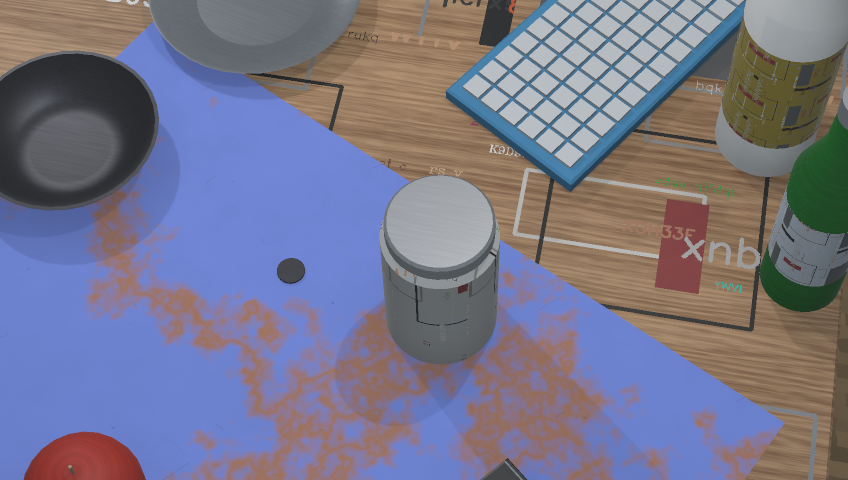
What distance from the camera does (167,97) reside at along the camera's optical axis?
1.321 meters

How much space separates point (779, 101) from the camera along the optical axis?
118.7 cm

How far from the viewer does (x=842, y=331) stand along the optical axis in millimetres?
2259

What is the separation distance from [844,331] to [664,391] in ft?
3.758

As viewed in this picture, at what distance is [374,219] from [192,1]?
257 millimetres

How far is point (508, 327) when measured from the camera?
47.78 inches

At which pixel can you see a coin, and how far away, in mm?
[290,270], 1238 mm

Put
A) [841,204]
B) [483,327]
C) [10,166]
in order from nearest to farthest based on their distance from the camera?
[841,204] < [483,327] < [10,166]

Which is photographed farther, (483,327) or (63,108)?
(63,108)

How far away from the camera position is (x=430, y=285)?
1.092 meters

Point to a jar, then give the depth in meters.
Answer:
(440, 268), 1.078 meters

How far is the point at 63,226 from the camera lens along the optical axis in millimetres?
1263

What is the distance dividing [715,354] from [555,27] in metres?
0.305

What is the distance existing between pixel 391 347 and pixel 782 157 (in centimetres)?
33.0

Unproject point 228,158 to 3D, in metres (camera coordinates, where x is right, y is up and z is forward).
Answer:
(-0.153, 0.064, 1.291)

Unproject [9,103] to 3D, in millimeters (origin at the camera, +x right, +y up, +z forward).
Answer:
(-326, 107, 1300)

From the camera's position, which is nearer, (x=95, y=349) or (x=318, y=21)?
(x=95, y=349)

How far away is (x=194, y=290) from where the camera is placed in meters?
1.234

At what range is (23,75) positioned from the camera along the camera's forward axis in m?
1.303
